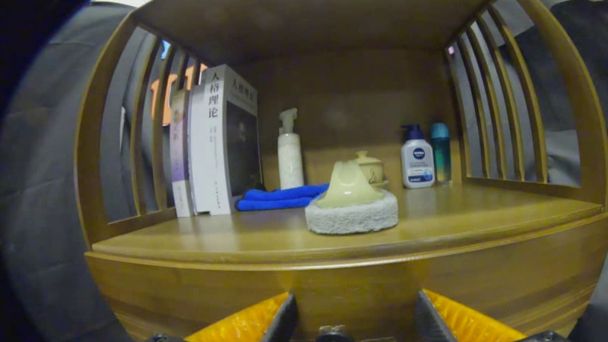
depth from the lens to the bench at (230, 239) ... 19.3cm
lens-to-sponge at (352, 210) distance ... 16.6cm
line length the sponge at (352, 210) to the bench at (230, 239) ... 10.3cm
